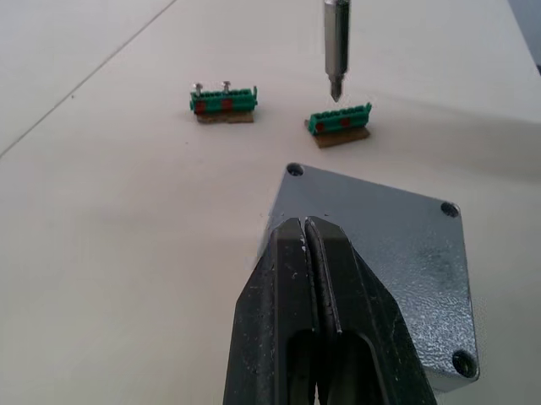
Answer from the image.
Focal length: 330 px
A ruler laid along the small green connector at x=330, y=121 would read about 0.041 m.
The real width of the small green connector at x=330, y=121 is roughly 0.013 m.
